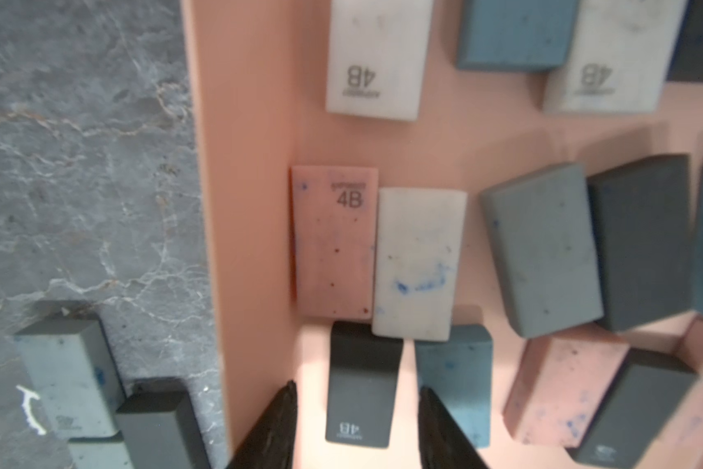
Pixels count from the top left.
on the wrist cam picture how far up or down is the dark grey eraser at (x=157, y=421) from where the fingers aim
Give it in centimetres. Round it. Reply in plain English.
Jog 2cm down.

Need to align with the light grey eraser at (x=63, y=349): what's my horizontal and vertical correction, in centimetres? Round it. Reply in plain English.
It needs 11cm to the left and 1cm up.

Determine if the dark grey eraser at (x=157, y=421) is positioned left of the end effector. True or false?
True

